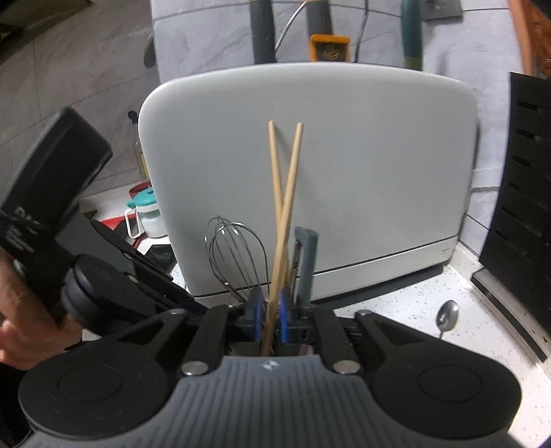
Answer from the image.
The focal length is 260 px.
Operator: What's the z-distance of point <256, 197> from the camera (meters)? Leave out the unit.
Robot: 0.209
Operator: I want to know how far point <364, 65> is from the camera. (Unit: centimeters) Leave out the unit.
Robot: 17.0
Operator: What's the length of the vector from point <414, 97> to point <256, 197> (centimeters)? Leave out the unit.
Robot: 17.3
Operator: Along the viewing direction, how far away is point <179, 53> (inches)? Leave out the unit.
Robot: 9.7
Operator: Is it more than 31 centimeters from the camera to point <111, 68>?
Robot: Yes.
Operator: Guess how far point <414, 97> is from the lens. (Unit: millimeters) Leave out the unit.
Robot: 185
